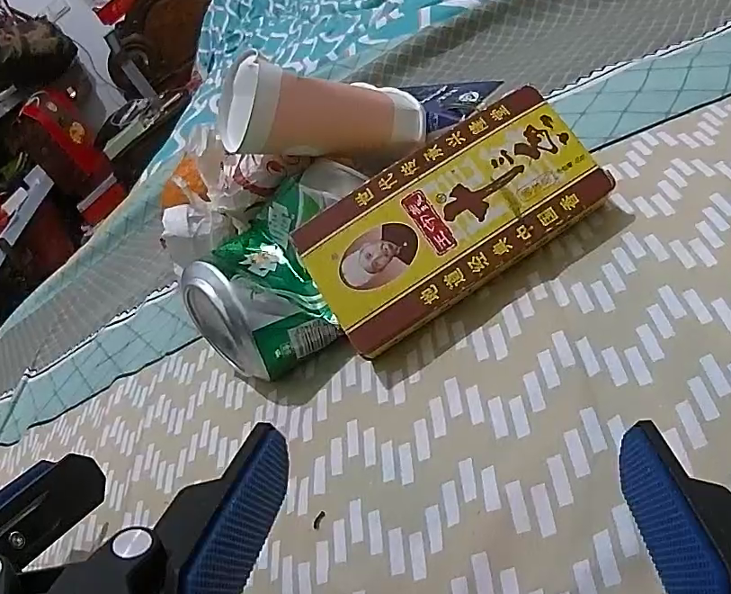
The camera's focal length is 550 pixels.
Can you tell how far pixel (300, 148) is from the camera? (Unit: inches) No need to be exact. 10 in.
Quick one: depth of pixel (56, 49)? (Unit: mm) 1846 mm.
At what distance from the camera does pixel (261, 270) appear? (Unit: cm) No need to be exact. 27 cm.
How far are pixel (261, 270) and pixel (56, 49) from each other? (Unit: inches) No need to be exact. 88 in.
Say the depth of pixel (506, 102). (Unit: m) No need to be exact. 0.22 m.
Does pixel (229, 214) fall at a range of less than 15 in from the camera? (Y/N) Y.
